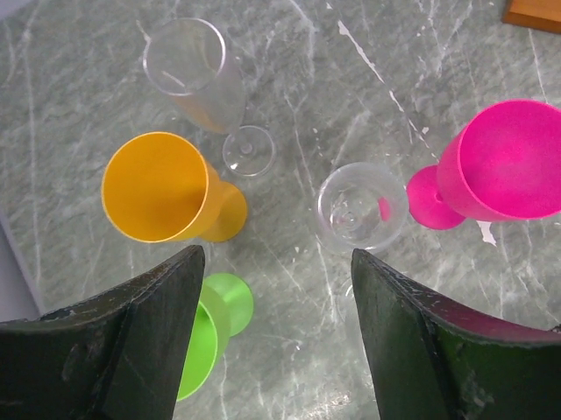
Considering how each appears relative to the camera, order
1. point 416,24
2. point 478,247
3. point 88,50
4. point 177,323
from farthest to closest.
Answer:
point 88,50 → point 416,24 → point 478,247 → point 177,323

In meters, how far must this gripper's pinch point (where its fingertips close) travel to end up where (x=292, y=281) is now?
0.255

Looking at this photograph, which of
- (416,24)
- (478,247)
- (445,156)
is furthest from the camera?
(416,24)

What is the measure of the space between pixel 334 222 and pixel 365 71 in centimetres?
26.6

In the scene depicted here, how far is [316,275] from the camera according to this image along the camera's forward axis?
0.394 metres

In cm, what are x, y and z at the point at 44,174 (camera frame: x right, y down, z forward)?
(-31.0, -5.0, 44.7)

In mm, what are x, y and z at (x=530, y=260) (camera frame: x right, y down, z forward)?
(275, 53, 371)

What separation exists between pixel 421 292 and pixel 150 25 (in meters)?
0.498

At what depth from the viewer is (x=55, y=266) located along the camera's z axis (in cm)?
43.0

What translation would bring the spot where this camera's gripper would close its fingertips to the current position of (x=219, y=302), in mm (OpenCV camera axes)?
(-50, 55, 130)

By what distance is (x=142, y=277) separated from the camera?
0.352ft

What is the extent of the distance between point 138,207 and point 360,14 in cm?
35.7

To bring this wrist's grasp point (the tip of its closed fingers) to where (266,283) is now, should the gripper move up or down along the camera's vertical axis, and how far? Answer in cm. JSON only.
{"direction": "down", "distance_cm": 6.4}

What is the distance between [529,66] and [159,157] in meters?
0.425

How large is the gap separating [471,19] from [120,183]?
43.8cm

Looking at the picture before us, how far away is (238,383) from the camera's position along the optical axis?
0.390 metres

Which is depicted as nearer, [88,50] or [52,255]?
[52,255]

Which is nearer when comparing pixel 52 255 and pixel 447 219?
pixel 447 219

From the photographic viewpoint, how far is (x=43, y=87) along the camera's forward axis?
18.20 inches

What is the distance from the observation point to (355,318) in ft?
1.261

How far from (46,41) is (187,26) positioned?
0.384 m

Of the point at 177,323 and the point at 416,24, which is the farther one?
the point at 416,24

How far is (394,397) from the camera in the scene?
0.088 m

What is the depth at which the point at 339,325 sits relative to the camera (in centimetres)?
38.5

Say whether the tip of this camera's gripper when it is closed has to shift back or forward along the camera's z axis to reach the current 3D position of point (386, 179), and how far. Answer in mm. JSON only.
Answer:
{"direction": "forward", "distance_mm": 77}

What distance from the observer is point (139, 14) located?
1.508 feet

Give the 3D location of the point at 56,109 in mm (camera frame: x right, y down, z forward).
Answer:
(-300, -138, 456)
